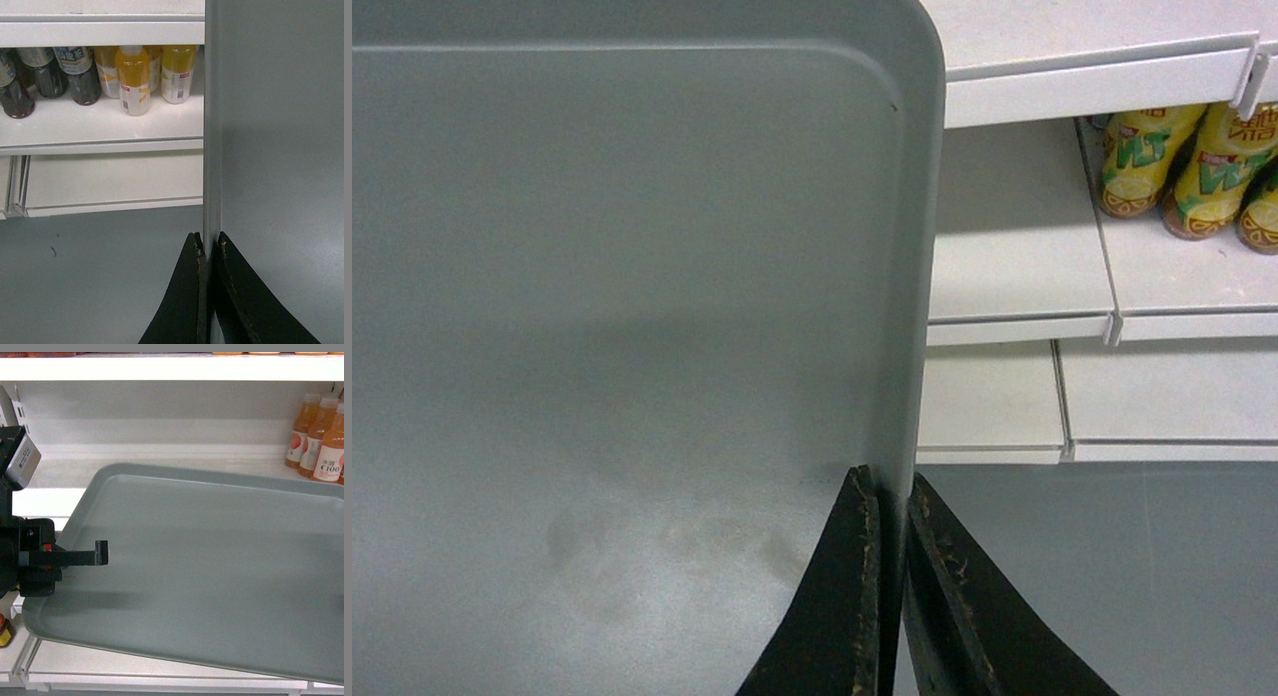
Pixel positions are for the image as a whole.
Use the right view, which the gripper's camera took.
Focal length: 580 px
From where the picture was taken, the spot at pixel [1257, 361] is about 770 mm away.
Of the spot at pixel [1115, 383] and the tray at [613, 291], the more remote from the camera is the spot at pixel [1115, 383].
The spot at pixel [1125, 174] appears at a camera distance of 577 mm.
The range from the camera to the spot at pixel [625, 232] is 129 mm.
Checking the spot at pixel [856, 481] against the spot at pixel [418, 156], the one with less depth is the spot at pixel [856, 481].
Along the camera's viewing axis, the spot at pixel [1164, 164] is 553 mm out.
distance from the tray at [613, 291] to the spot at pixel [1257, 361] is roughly 892 mm
